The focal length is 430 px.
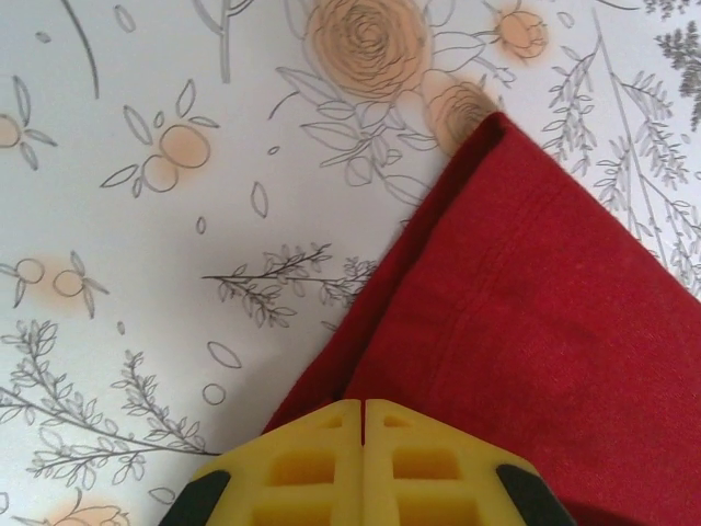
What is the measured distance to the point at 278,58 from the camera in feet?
0.402

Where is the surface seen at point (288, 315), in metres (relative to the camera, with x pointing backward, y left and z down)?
(-0.126, 0.019, 0.015)

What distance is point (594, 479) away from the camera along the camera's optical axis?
155mm

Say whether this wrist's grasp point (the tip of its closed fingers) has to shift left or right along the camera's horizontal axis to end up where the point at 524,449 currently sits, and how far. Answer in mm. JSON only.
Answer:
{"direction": "right", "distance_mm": 57}

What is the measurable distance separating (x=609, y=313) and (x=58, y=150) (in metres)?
0.181

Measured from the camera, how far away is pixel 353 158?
5.12 inches

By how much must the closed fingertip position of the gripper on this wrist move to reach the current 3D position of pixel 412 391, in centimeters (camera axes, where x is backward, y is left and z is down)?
(-4.1, -1.7, 0.6)

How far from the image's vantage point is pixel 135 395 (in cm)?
11.4

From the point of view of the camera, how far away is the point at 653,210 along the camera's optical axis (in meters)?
0.167

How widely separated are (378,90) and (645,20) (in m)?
0.116

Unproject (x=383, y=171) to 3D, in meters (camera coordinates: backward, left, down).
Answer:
(-0.133, -0.009, -0.029)

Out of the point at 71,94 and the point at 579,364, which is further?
the point at 579,364

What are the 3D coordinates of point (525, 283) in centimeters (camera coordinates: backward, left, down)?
(-14.5, -5.8, 0.7)

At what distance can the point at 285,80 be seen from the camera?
123mm

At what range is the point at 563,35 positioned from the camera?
0.152 m

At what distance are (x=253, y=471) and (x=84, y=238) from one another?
80 mm

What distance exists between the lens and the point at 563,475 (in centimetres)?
15.1

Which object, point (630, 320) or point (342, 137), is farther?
point (630, 320)

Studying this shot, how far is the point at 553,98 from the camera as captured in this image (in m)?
0.151

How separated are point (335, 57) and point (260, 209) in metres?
0.051

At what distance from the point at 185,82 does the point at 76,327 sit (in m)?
0.071

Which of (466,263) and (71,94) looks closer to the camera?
(71,94)

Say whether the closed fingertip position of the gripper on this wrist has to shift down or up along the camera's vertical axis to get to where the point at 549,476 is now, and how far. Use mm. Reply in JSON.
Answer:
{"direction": "down", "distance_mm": 41}

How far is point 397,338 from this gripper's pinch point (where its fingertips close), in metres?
0.044

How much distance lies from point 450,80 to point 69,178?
11.5 centimetres
